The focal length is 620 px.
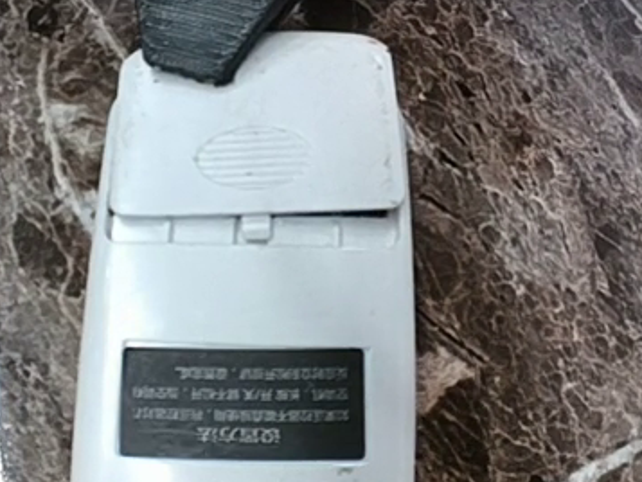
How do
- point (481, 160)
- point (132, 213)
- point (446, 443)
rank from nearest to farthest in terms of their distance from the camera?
point (132, 213) < point (446, 443) < point (481, 160)

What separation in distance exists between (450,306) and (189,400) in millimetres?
59

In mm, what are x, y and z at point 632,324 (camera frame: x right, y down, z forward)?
(74, 19, 133)

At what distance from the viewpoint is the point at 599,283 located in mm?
134

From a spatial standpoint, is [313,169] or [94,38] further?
[94,38]

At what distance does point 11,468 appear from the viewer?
95mm

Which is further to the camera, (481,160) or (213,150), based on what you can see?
(481,160)

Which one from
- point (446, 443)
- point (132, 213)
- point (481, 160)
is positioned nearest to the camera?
point (132, 213)

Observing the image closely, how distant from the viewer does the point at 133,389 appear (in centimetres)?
8.7

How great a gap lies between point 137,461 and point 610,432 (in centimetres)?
10.0

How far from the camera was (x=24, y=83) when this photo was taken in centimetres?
11.8

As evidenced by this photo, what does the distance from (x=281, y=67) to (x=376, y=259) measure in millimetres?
37

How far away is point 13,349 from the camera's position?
0.101 meters

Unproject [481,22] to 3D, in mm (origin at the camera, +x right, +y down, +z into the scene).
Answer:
(43, -56, 151)

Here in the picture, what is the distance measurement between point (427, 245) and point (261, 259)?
4.4cm

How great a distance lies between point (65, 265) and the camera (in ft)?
0.356

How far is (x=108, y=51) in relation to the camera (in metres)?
0.125

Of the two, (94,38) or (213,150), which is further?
(94,38)

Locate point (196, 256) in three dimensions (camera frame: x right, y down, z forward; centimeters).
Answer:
(-1.9, 0.2, 9.4)

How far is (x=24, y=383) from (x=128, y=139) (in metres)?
0.048

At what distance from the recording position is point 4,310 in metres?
0.103

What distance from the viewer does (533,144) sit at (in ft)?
0.465

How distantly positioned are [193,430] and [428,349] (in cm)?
5.2
